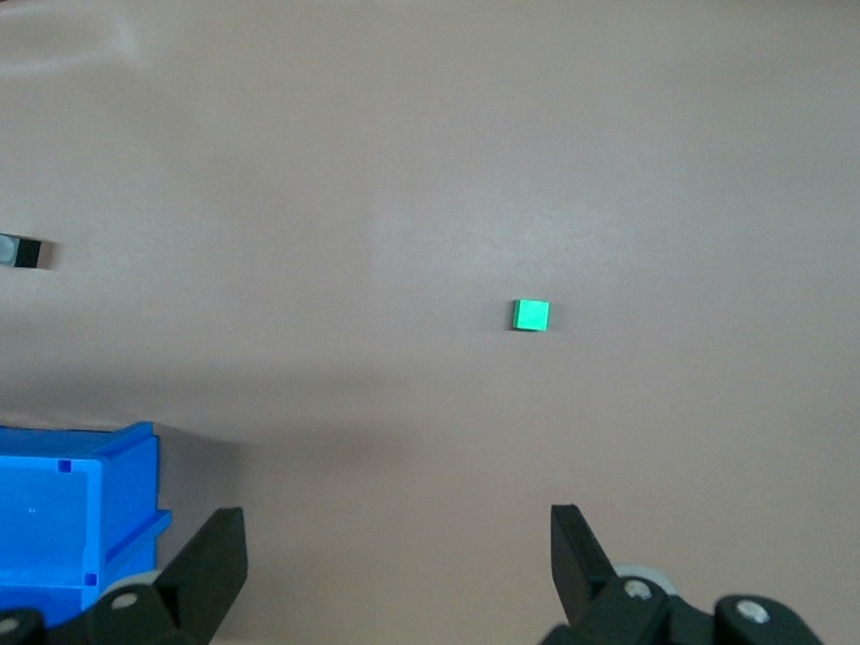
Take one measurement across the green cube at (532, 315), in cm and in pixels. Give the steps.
Actual size: about 4.4 cm
Edge pixels: (513, 314), (549, 317)
Size in pixels = sqrt((549 - 513)^2 + (317 - 314)^2) = 36 px
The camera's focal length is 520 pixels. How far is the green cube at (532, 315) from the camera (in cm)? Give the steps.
Distance = focal length * actual size / size in pixels = 520 * 4.4 / 36 = 63.6 cm
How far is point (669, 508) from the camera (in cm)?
67.2
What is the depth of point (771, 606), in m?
0.10
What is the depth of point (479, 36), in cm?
64.2
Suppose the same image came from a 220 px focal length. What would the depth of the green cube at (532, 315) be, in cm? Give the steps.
Distance = focal length * actual size / size in pixels = 220 * 4.4 / 36 = 26.9 cm
